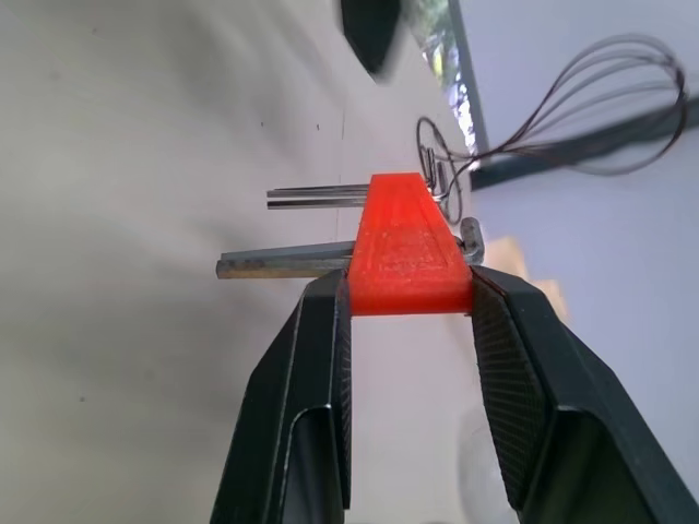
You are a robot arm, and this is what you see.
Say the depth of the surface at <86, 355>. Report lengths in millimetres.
145 millimetres.
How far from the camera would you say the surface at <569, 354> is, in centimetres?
I'd say 6.3 centimetres.
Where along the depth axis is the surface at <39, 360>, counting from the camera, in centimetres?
I'd estimate 13.4 centimetres.
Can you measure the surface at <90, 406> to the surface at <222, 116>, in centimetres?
The distance is about 16.5 centimetres.
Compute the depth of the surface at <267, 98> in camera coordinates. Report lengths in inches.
About 11.2 inches.
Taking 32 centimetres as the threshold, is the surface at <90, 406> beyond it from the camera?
No
